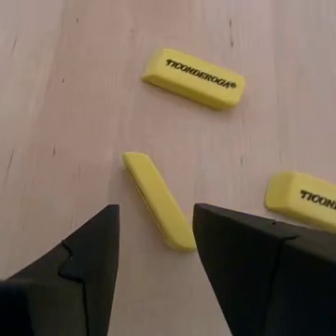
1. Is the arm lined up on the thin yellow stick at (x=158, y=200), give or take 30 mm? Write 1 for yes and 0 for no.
1
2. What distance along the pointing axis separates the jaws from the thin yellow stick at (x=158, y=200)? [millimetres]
~41 mm
